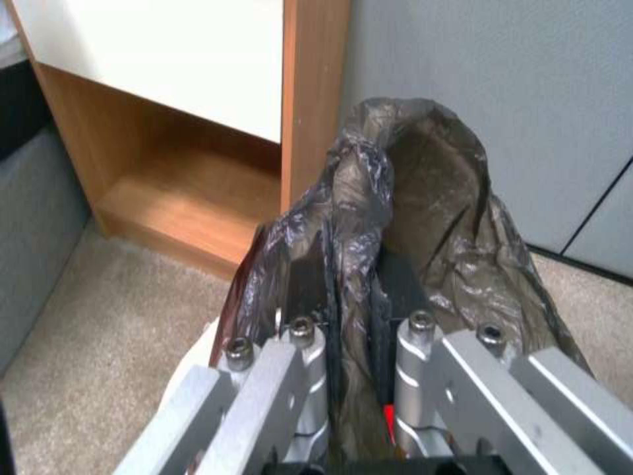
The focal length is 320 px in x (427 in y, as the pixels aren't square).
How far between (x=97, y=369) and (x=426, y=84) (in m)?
0.695

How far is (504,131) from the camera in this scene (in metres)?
0.632

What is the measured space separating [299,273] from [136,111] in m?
0.686

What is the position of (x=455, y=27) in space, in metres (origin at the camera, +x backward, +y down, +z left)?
(-0.562, -0.276, -0.241)

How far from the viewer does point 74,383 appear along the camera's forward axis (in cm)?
50.5

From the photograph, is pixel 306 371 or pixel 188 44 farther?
pixel 188 44

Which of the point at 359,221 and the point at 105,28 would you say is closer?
the point at 359,221

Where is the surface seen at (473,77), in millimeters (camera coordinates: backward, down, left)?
(-596, -224, -287)

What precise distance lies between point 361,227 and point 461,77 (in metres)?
0.588

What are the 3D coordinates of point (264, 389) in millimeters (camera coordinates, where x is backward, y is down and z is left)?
(-75, 26, 12)

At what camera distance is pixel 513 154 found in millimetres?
652

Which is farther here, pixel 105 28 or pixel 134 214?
pixel 134 214

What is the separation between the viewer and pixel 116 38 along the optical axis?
37.2 centimetres

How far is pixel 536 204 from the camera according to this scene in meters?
0.696

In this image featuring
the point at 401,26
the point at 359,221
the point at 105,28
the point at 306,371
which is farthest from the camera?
the point at 401,26

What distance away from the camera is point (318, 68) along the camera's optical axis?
1.423 ft

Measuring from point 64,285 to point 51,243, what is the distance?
0.064 metres

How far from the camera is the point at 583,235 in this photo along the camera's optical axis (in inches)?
27.55

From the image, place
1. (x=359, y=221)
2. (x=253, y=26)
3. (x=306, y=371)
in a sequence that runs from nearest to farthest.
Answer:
(x=306, y=371) → (x=359, y=221) → (x=253, y=26)

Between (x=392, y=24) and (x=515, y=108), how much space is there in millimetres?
257

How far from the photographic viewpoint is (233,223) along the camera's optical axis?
25.31 inches

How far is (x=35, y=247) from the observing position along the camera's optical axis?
20.74 inches

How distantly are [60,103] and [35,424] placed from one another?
36.6 cm
